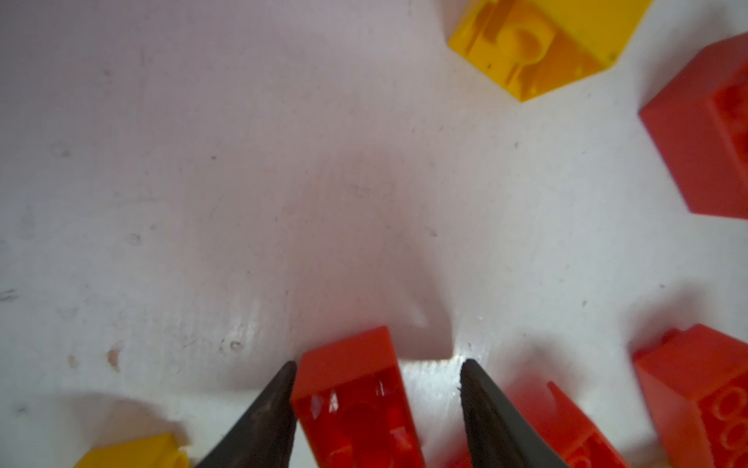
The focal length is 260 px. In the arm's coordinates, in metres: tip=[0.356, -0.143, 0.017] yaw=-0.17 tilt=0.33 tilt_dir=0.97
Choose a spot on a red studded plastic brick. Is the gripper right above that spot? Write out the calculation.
Red studded plastic brick: at (349, 402)
Where the gripper would land: (375, 378)
Offset right in the image ~ -0.010 m
Offset up in the image ~ 0.006 m (as if seen from straight overhead; perspective puts the point's pixel below the landing spot)
Image right, in the arm's axes = (cos(yaw), sin(yaw)) = (cos(-0.17), sin(-0.17)) = (0.986, -0.169)
Image up, in the arm's axes = (-sin(yaw), cos(yaw)) = (0.169, 0.986)
Move = offset right * image right + offset up * image up = -0.010 * (0.986, -0.169) + 0.006 * (0.169, 0.986) = (-0.009, 0.008) m
New position = tip + move = (0.356, -0.143) + (-0.009, 0.008) = (0.347, -0.135) m
Distance to move = sqrt((-0.009)**2 + 0.008**2) = 0.012 m
Lined up (within 0.02 m)? 0.012 < 0.02, so yes
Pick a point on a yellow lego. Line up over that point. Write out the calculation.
Yellow lego: at (538, 44)
Where the gripper would land: (375, 378)
Offset right in the image ~ 0.040 m
Offset up in the image ~ 0.098 m
Image right, in the arm's axes = (cos(yaw), sin(yaw)) = (cos(-0.17), sin(-0.17)) = (0.986, -0.169)
Image up, in the arm's axes = (-sin(yaw), cos(yaw)) = (0.169, 0.986)
Move = offset right * image right + offset up * image up = 0.040 * (0.986, -0.169) + 0.098 * (0.169, 0.986) = (0.056, 0.090) m
New position = tip + move = (0.356, -0.143) + (0.056, 0.090) = (0.412, -0.053) m
Distance to move = sqrt(0.056**2 + 0.090**2) = 0.106 m
Already lined up (within 0.02 m)? 0.106 >= 0.02, so no
